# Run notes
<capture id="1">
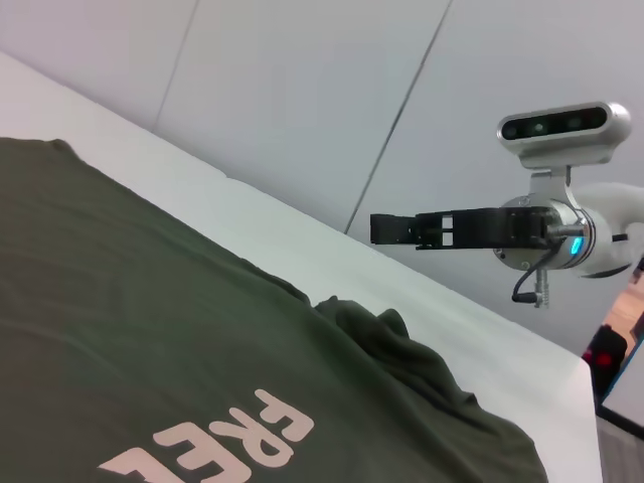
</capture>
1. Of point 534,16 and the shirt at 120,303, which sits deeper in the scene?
point 534,16
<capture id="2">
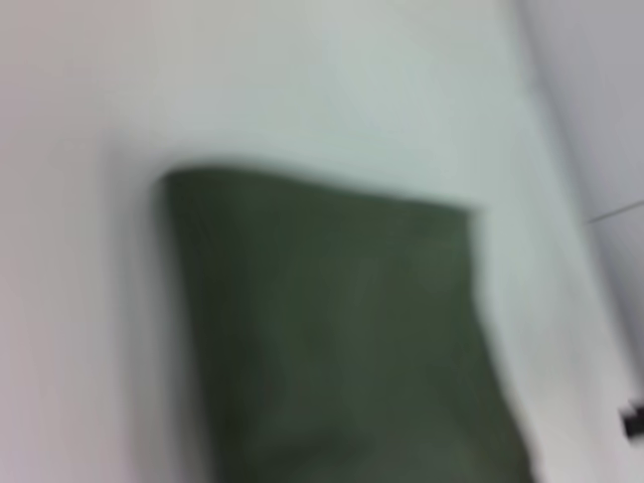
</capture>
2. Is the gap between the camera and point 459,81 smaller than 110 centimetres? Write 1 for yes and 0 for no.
1
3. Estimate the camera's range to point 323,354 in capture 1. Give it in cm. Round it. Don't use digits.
forty-nine centimetres
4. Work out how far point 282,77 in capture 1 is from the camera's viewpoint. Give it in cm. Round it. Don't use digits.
ninety-two centimetres
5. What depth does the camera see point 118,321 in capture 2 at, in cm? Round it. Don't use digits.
twenty-six centimetres
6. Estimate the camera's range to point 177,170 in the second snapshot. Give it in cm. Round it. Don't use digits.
thirty-one centimetres
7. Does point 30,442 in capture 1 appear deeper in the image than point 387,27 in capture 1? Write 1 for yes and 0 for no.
0
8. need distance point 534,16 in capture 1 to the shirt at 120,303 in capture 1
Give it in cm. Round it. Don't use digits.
sixty-five centimetres
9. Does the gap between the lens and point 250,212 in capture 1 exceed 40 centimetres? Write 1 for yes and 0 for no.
1
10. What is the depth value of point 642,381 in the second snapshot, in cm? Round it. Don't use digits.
seventy-nine centimetres
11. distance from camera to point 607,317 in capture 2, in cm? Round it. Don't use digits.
seventy-eight centimetres
